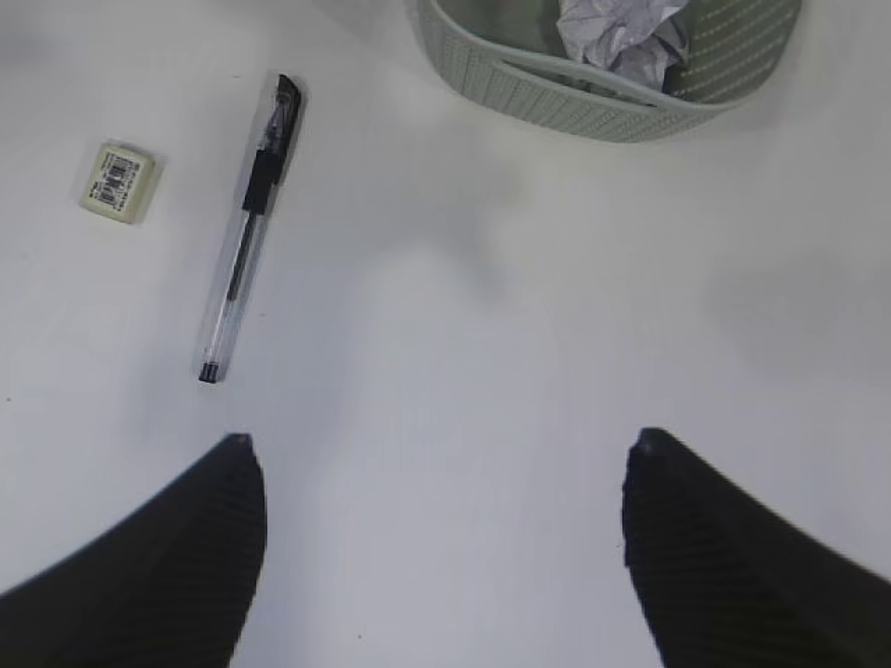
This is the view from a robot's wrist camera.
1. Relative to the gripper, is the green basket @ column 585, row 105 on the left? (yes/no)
no
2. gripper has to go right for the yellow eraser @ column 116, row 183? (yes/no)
no
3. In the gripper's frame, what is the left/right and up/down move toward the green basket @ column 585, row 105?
right: 6.2 centimeters; up: 3.3 centimeters
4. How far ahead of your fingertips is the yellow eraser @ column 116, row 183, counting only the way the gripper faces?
21.4 centimeters
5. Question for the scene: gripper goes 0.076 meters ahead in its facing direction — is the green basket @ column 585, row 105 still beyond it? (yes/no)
yes
